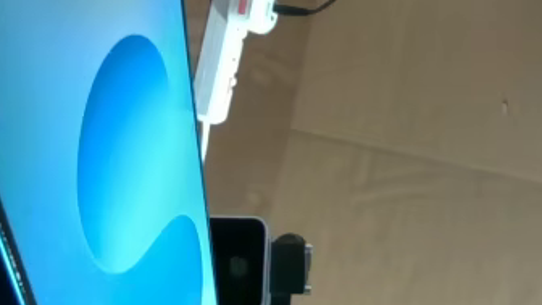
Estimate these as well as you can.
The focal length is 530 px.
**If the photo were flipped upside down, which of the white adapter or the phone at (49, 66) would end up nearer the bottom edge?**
The white adapter.

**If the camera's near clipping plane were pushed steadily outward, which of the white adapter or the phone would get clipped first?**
The phone.

